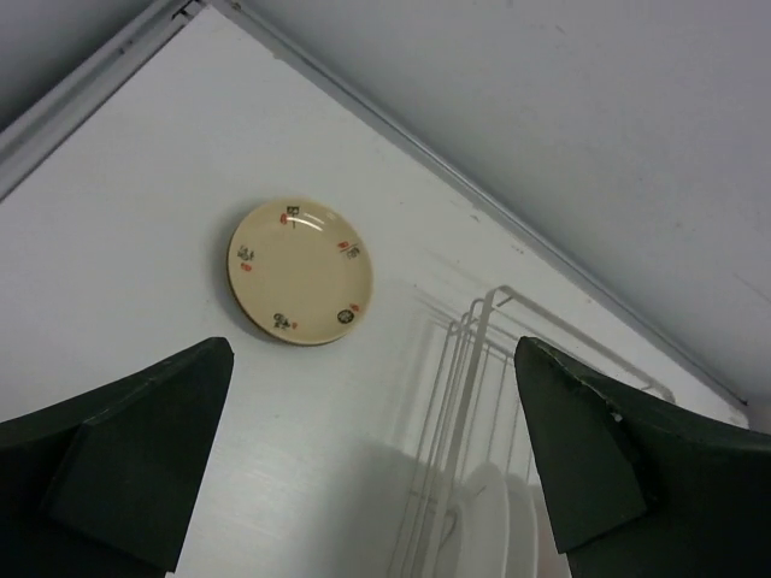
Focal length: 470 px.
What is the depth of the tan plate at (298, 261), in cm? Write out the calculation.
True size ≈ 14.7 cm
Edge pixels: (246, 217), (354, 325)
Size in the image = √((354 - 246)² + (325 - 217)²) = 153 px
Depth = focal length · true size / size in the image = 470 · 14.7 / 153 = 45.2 cm
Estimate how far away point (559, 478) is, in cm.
11.1
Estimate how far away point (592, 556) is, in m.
0.09
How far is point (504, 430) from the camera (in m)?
0.55
